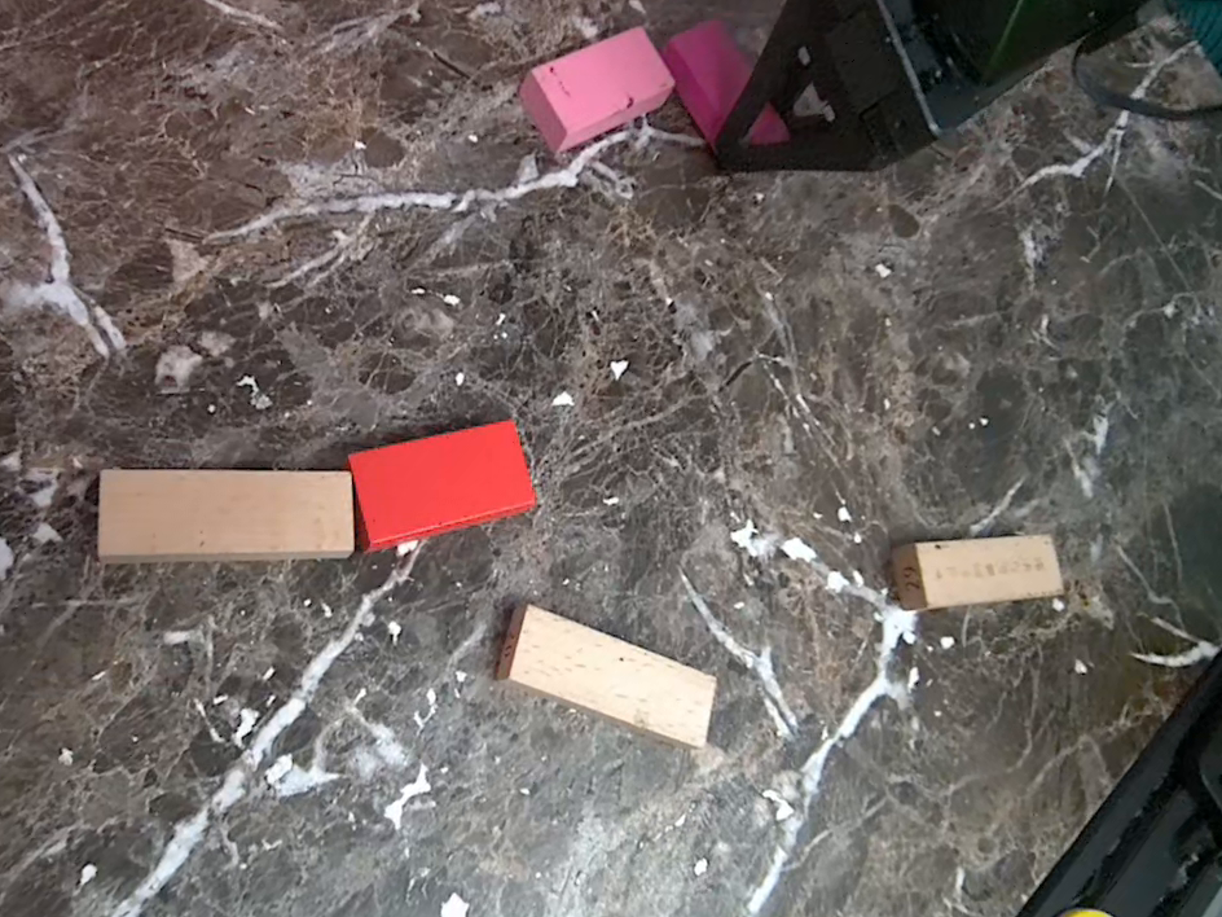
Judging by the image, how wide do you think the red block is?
1.2 inches
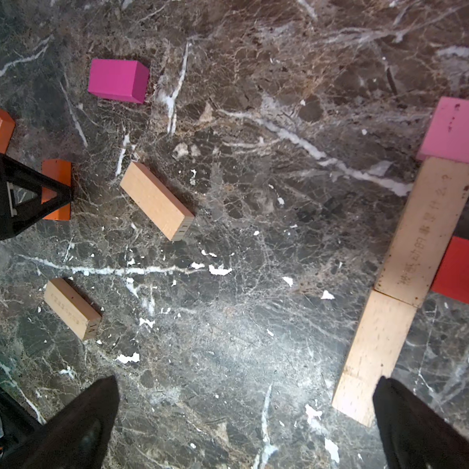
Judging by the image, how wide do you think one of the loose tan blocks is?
1.1 inches
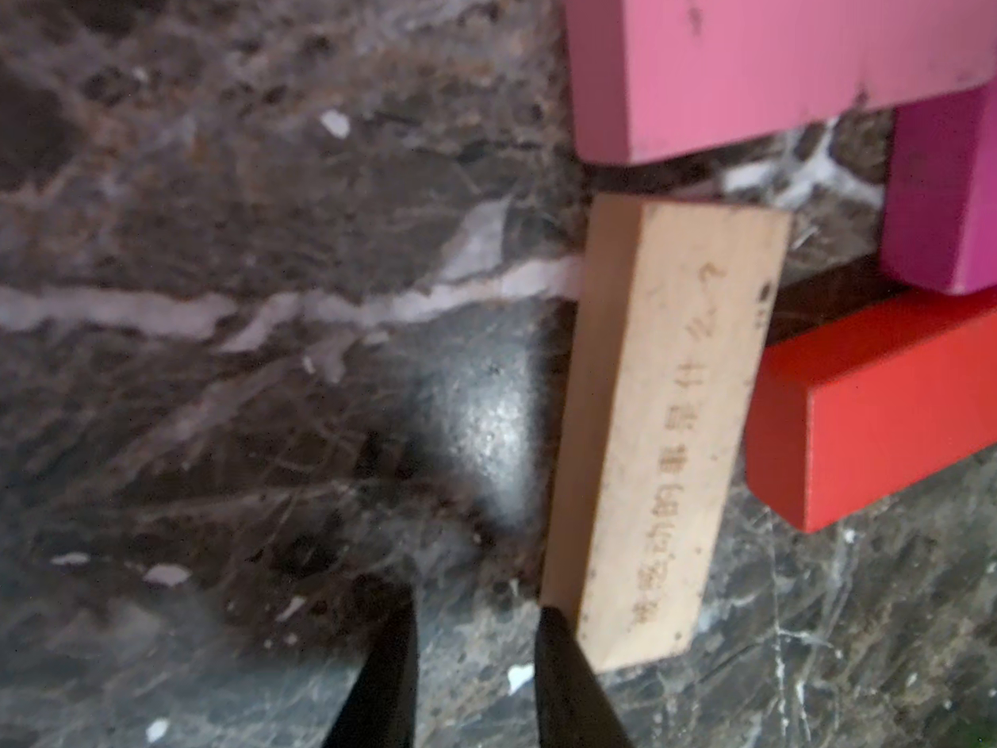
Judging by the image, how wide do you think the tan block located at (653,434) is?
1.1 inches
